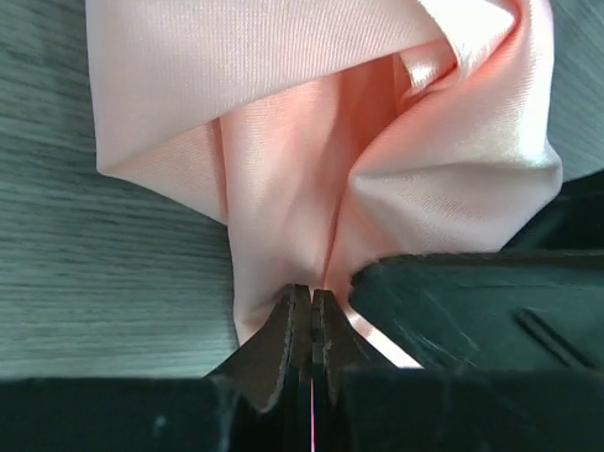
In the real scene, the spot at pixel (x=71, y=79) and the spot at pixel (x=246, y=269) are separated by 0.062 m, point to point.
The range from the camera to the spot at pixel (x=284, y=148) is 0.119 m.
The straight-line distance between the spot at pixel (x=322, y=99) and the spot at pixel (x=147, y=351) is 0.081 m.
Relative to the camera, the spot at pixel (x=322, y=99) sits at a depth of 0.121 m.
When the spot at pixel (x=246, y=269) and the spot at pixel (x=95, y=172) are compared by camera distance, the farther is the spot at pixel (x=246, y=269).
